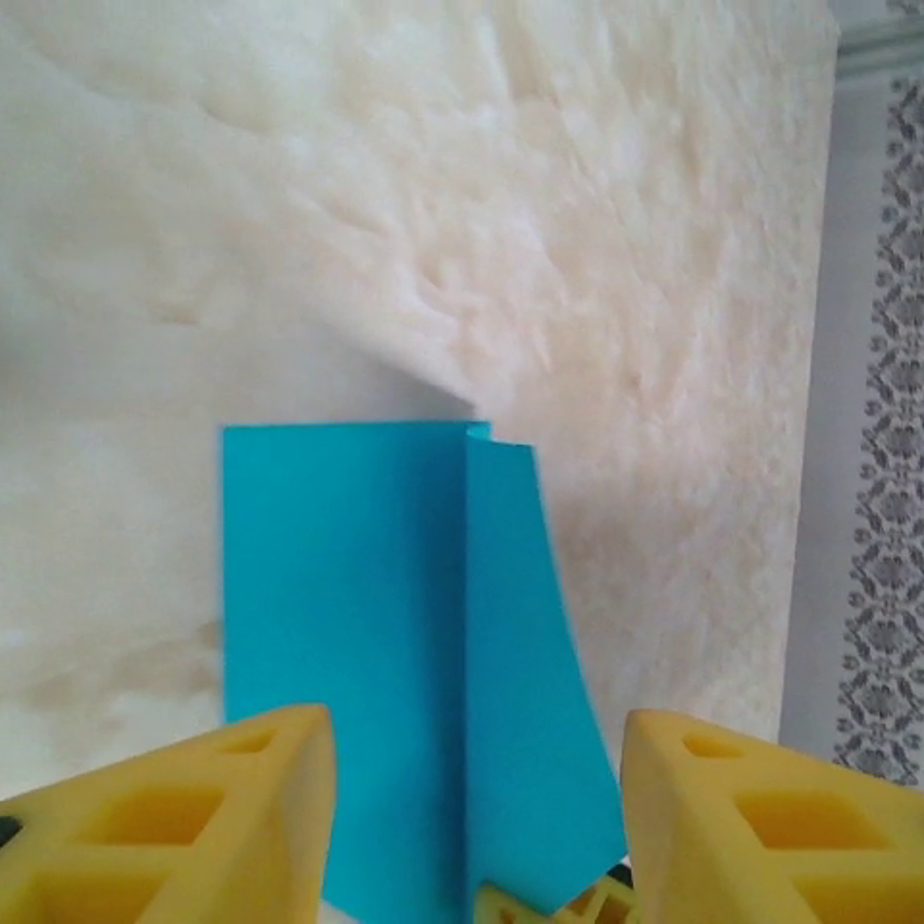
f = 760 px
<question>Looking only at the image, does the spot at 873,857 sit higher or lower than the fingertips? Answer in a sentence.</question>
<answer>In the image, the spot at 873,857 appears lower than the fingertips.</answer>
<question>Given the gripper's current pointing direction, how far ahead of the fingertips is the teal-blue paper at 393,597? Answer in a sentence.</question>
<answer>To be level with the teal-blue paper at 393,597, the gripper must still advance 0.108 m.</answer>
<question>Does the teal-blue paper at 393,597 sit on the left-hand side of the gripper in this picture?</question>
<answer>Yes.</answer>
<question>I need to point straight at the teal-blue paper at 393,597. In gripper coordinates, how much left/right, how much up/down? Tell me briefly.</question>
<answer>Move 0.024 m left and 0.056 m down.</answer>
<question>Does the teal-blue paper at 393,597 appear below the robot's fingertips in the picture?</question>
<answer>No.</answer>
